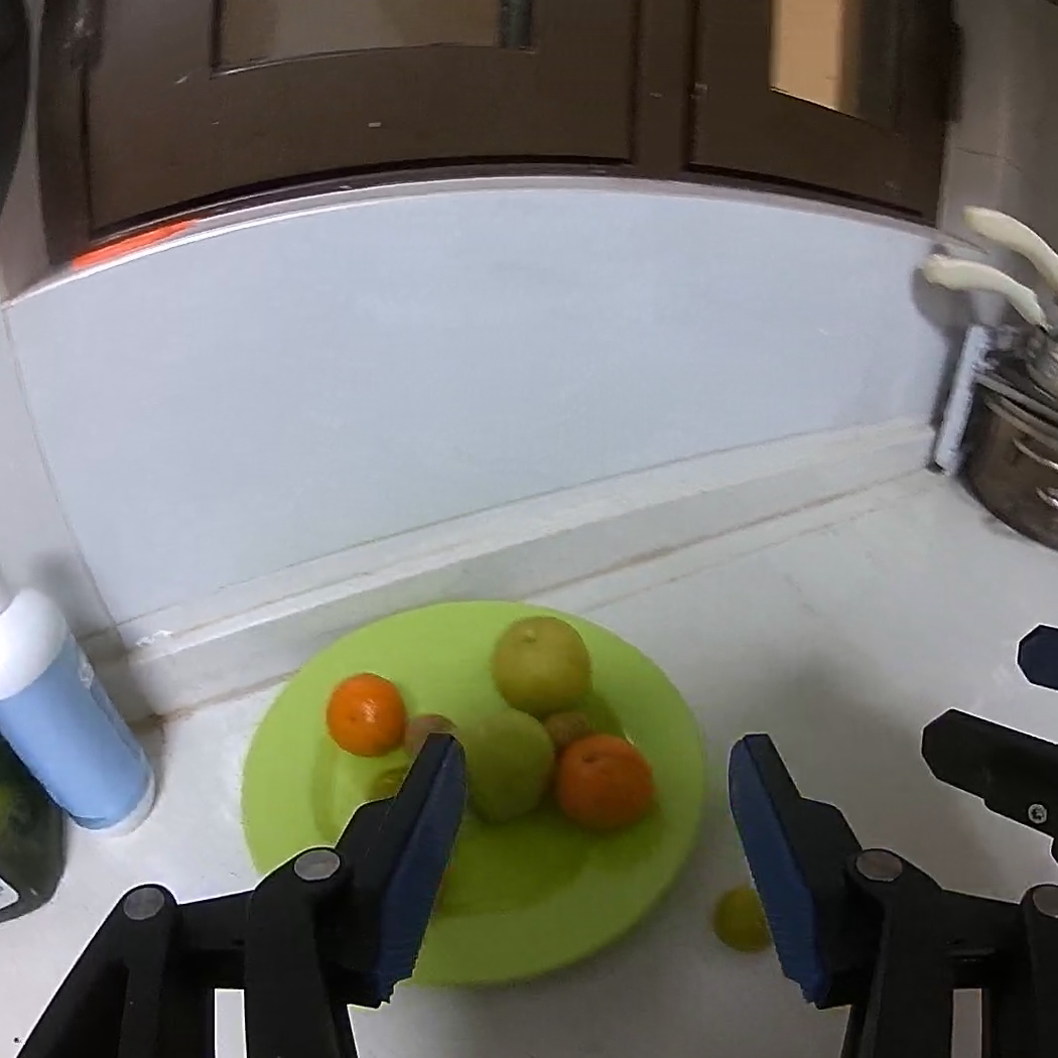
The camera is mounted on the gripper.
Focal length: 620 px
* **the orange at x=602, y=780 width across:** 41 mm
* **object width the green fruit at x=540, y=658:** 47 mm
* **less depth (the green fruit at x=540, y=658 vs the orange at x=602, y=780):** the orange
